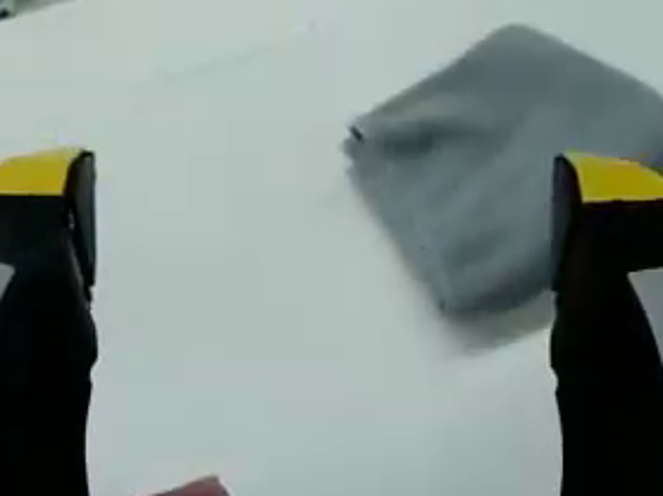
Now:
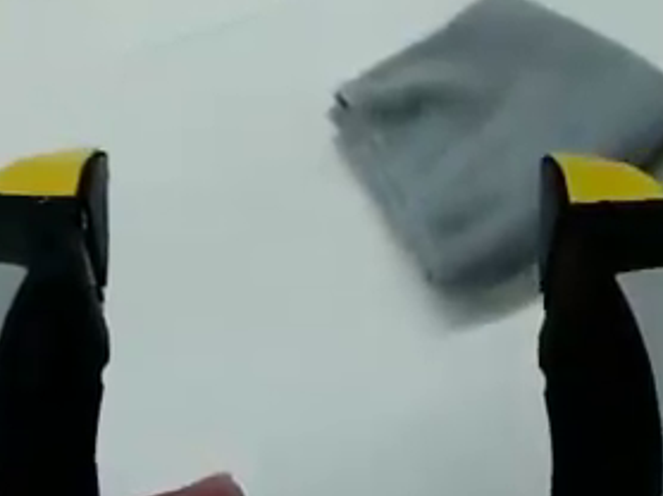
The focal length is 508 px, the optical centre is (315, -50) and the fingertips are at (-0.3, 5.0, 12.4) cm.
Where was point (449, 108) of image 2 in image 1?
[461, 141]
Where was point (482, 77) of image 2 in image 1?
[494, 111]
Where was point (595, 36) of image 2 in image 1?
[606, 69]
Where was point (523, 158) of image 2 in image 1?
[535, 189]
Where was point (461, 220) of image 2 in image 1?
[474, 251]
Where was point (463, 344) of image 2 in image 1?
[473, 369]
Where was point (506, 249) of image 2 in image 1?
[519, 277]
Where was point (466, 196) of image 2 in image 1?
[479, 227]
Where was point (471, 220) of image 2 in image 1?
[483, 251]
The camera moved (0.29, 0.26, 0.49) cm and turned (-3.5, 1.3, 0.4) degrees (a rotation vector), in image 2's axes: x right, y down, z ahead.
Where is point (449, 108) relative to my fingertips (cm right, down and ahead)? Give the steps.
In image 1: (461, 141)
Lens distortion: too large to triangulate
Estimated depth: about 29.8 cm
Right of the camera: about 8.3 cm
Down from the camera: about 9.8 cm
Offset = (right, down, depth) - fingertips = (8.3, 9.8, 29.8) - (-0.3, 5.0, 12.4) = (8.6, 4.8, 17.4) cm
Between the fingers? no
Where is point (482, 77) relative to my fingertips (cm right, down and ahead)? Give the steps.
In image 1: (494, 111)
Lens distortion: too large to triangulate
Estimated depth: about 30.7 cm
Right of the camera: about 10.7 cm
Down from the camera: about 8.2 cm
Offset = (right, down, depth) - fingertips = (10.7, 8.2, 30.7) - (-0.3, 5.0, 12.4) = (11.0, 3.2, 18.3) cm
Between the fingers? no
